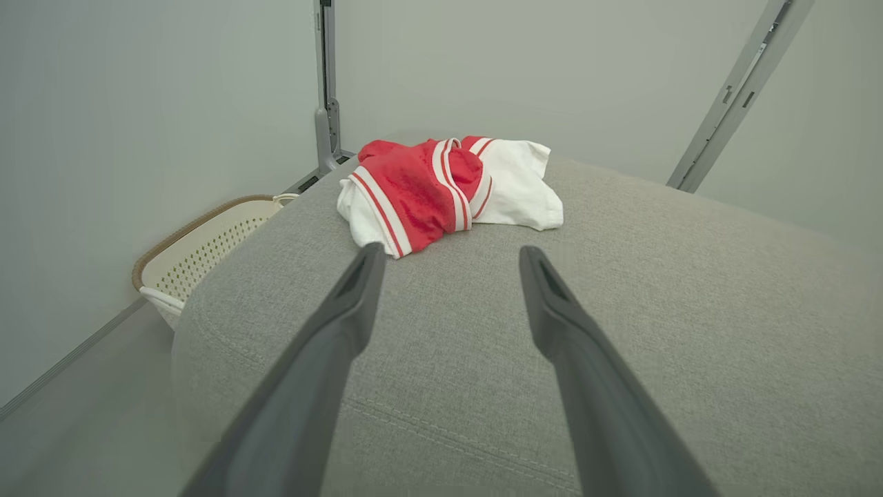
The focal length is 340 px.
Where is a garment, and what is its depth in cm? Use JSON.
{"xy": [433, 187], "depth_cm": 31.0}
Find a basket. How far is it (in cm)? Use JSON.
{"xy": [173, 266], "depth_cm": 57.4}
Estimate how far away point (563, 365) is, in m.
0.074
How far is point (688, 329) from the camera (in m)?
0.282
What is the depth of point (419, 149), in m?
0.372
